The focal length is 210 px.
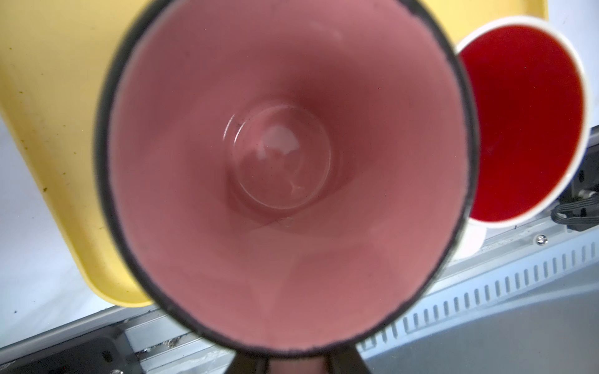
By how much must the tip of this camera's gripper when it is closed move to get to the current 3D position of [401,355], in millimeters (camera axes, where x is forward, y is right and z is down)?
(113, 104, 109)

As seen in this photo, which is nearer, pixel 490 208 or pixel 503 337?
pixel 490 208

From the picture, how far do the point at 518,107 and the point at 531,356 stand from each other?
270 millimetres

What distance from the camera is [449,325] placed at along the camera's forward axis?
8.27 inches

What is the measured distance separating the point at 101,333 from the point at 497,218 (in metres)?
0.280

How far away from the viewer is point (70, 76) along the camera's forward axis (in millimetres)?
139

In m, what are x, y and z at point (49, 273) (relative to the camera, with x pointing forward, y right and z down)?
(0.157, -0.185, 0.064)

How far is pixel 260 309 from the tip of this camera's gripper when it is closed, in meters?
0.048

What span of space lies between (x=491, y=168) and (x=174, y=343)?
0.887 feet

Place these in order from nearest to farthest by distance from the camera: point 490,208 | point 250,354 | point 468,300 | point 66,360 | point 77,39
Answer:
1. point 250,354
2. point 490,208
3. point 77,39
4. point 66,360
5. point 468,300

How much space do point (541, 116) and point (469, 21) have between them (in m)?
0.103

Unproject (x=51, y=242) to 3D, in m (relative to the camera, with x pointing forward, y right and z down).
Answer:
(0.154, -0.180, 0.042)

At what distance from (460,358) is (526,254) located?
0.388 feet

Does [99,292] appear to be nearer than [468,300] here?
Yes

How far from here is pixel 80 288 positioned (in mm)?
161

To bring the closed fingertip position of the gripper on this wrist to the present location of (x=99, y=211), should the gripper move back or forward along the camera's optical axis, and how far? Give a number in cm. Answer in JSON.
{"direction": "forward", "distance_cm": 5.9}

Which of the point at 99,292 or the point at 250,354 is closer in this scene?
the point at 250,354

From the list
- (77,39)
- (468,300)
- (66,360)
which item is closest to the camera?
(77,39)

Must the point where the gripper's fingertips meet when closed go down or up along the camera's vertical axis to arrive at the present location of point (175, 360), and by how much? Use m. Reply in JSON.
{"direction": "down", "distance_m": 0.094}

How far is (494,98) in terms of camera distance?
0.414ft

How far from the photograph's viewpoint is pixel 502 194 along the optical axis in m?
0.114

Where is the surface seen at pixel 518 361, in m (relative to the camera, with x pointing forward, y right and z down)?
(0.223, 0.236, 0.178)

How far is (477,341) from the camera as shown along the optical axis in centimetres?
21.5

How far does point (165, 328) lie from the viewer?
0.177 meters

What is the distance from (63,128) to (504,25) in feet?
0.828

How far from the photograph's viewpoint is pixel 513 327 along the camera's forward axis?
0.218 metres

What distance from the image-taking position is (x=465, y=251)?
0.393 ft
